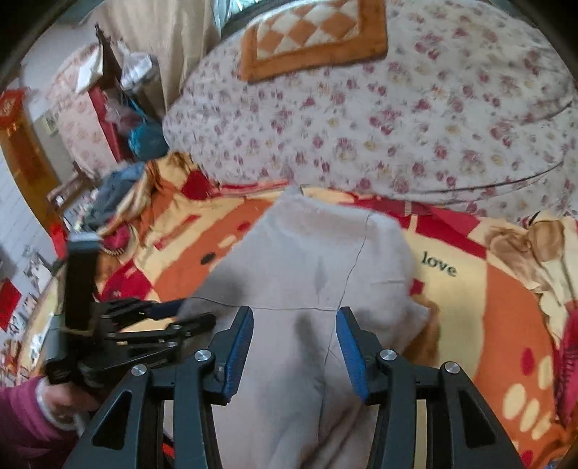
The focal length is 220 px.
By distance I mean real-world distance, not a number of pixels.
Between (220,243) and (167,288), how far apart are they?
134mm

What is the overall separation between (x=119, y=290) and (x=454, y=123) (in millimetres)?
786

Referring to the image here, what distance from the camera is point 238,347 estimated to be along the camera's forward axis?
88 millimetres

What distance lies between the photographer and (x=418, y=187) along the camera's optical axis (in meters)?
0.357

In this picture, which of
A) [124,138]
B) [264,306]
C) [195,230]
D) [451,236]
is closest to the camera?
[264,306]

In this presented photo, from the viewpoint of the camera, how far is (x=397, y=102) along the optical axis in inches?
12.99

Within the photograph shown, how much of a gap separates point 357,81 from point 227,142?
41.8 centimetres

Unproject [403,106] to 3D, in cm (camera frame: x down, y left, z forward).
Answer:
(-29.7, -22.3, 32.7)

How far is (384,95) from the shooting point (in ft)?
1.110

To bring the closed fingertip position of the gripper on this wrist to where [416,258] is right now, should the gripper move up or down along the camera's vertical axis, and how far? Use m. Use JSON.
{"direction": "up", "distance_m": 0.032}

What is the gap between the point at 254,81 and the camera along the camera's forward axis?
0.475m

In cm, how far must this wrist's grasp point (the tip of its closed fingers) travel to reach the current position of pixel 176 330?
11.1

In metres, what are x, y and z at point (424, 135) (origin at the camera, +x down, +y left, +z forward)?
(-0.226, -0.252, 0.320)

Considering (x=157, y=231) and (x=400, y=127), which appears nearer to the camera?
(x=400, y=127)

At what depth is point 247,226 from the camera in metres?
0.441

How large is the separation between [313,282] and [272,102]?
20.15 inches

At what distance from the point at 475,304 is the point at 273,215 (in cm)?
28.6

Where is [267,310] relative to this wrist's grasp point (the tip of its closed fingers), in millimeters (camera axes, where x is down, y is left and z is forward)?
(15, 23, 73)

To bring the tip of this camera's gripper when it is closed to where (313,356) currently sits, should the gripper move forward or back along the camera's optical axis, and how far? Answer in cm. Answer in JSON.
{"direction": "forward", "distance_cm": 2.5}

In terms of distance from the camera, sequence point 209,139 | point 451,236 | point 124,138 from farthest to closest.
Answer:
point 124,138, point 209,139, point 451,236

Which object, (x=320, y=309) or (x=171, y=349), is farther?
(x=320, y=309)

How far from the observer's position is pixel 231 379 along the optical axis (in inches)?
2.80

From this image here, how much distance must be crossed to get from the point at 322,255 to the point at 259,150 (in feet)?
1.423

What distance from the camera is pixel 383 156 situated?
14.74 inches

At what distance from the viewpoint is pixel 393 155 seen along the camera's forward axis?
1.191ft

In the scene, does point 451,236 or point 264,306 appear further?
point 451,236

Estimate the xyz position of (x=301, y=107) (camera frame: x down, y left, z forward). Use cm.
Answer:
(-35.2, -2.4, 44.6)
